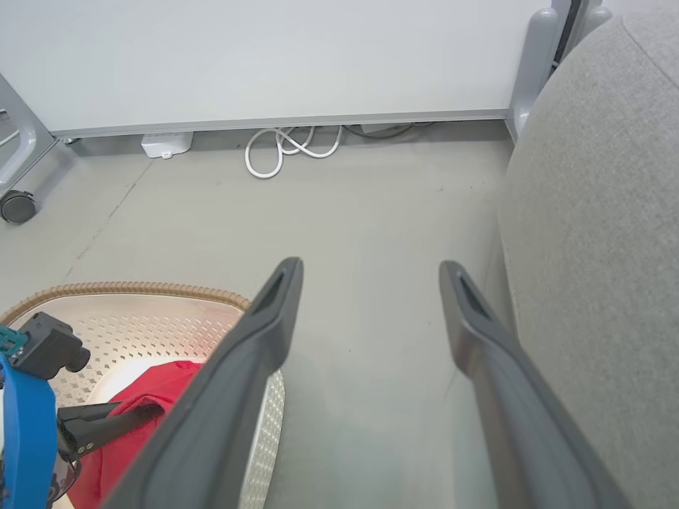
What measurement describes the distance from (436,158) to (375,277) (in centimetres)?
29.4

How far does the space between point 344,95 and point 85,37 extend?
431 mm

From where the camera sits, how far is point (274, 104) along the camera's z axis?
2.106 feet

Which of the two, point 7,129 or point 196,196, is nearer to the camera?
point 196,196

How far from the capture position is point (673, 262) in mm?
138

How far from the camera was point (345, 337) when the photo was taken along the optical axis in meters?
0.467

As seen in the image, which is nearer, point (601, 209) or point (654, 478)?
point (654, 478)

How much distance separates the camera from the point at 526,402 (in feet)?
0.200

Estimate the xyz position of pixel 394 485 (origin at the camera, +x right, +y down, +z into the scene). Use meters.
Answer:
(0.057, 0.245, 0.359)

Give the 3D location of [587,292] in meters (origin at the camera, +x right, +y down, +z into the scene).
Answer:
(0.148, 0.023, 0.193)

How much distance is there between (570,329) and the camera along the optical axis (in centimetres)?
20.9

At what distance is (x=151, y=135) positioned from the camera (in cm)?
75.4

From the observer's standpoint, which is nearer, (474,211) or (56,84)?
(474,211)

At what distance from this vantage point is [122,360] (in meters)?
0.455

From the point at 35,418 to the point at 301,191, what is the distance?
1.623 ft

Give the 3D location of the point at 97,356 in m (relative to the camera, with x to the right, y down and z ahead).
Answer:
(-0.293, 0.124, 0.439)

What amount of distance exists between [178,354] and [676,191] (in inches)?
19.36

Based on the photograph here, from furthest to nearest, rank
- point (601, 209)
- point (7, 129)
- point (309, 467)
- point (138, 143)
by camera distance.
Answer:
point (7, 129) > point (138, 143) > point (309, 467) > point (601, 209)

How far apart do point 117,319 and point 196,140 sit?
1.686 feet

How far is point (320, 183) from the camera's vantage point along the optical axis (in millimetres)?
654

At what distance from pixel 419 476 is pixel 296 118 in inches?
23.71

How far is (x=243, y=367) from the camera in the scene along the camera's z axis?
71mm

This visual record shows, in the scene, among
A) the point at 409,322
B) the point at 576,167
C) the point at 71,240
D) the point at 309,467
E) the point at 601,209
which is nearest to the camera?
the point at 601,209
